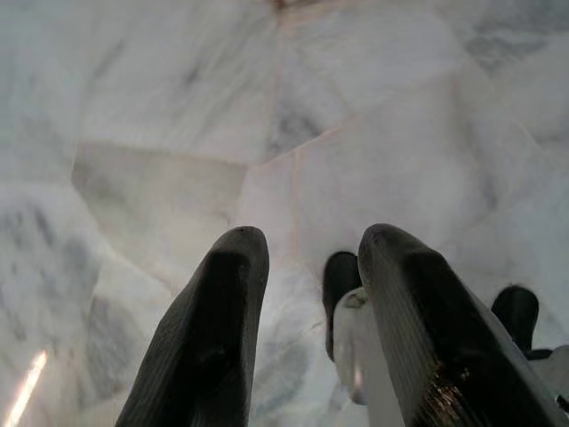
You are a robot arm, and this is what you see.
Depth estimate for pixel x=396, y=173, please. approx. 66.9 centimeters
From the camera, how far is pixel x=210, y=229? approx. 69.5 centimeters
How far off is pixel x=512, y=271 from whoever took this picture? approx. 64.6 centimeters
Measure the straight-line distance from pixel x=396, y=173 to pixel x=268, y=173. approx. 23.9 centimeters
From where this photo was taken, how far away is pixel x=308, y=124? approx. 68.3 centimeters
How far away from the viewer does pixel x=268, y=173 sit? approx. 68.7 centimeters
